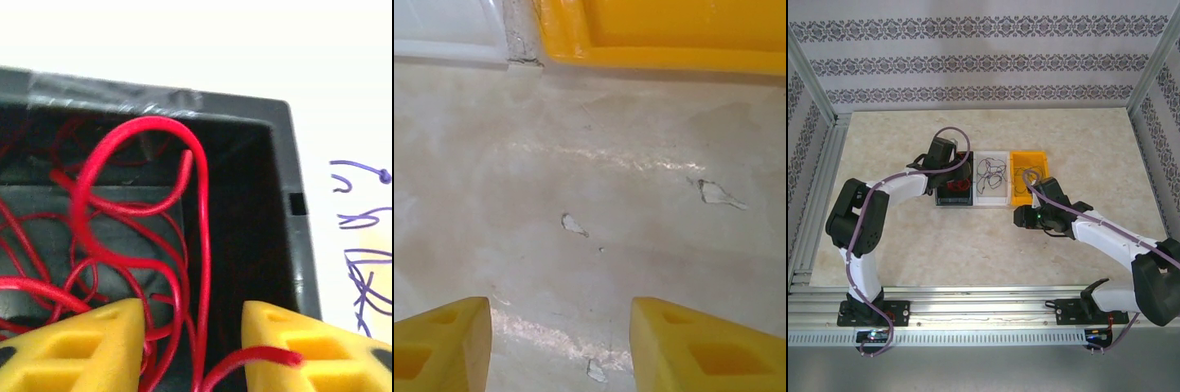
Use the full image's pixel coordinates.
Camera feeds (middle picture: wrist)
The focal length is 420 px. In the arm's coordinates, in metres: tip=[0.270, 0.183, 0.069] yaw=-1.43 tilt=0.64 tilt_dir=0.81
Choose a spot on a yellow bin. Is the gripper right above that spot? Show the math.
Yellow bin: pixel (717, 2)
Going straight down, the gripper lands at: (629, 264)
Offset right in the picture ≈ 0.032 m
Offset up in the picture ≈ 0.072 m
Picture right, in the arm's axes = (cos(yaw), sin(yaw)) = (cos(-1.43), sin(-1.43)) = (0.140, -0.990)
Picture up, in the arm's axes = (-sin(yaw), cos(yaw)) = (0.990, 0.140)
Move = offset right * picture right + offset up * picture up = 0.032 * (0.140, -0.990) + 0.072 * (0.990, 0.140) = (0.076, -0.022) m
Target = tip + move = (0.270, 0.183) + (0.076, -0.022) = (0.346, 0.161) m
Distance to move = sqrt(0.076^2 + (-0.022)^2) = 0.079 m
Lined up (within 0.02 m)? 0.079 >= 0.02, so no
